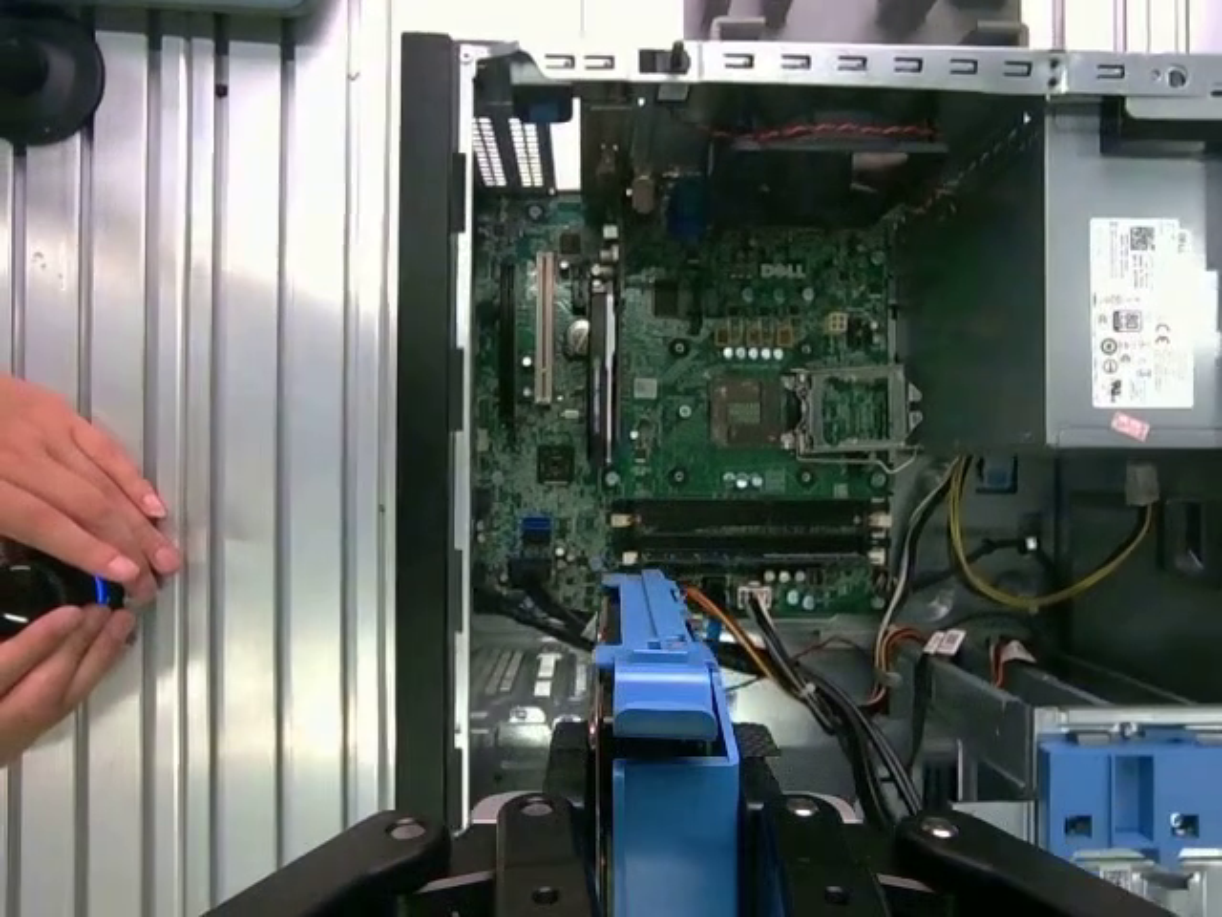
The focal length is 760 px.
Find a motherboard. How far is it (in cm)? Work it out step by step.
Location: (694, 400)
Opposite edges: (684, 580), (693, 240)
Span in pixels = √((693 − 684)² + (580 − 240)²) = 340 px
True span ≈ 19.8 cm
Depth = focal length × true span / span in pixels = 760 × 19.8 / 340 = 44.3 cm
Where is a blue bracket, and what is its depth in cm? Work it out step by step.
Location: (676, 749)
Opposite edges: (611, 749), (734, 739)
Span in pixels = √((734 − 611)² + (749 − 739)²) = 123 px
True span ≈ 2.1 cm
Depth = focal length × true span / span in pixels = 760 × 2.1 / 123 = 13.0 cm
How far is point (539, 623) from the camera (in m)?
0.387
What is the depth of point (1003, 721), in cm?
32.3
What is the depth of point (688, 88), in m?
0.295
